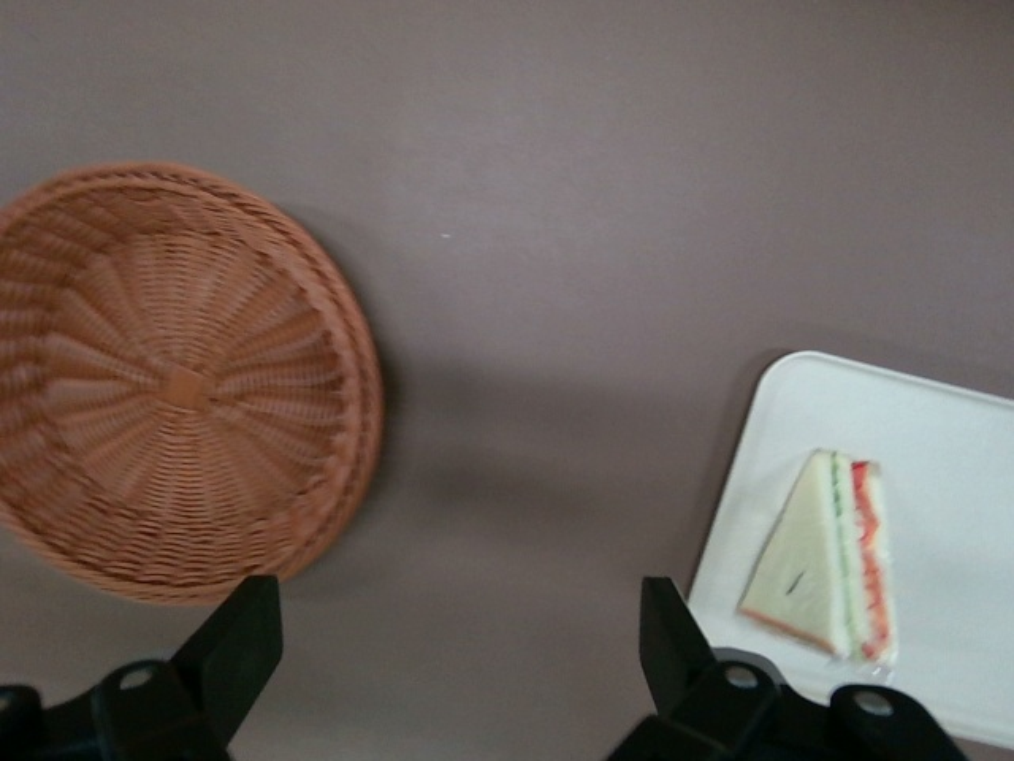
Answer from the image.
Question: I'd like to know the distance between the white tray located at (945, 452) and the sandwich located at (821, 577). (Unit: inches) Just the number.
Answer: 5.9

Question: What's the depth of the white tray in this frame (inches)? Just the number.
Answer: 17.8

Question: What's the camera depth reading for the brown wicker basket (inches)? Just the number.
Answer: 17.3

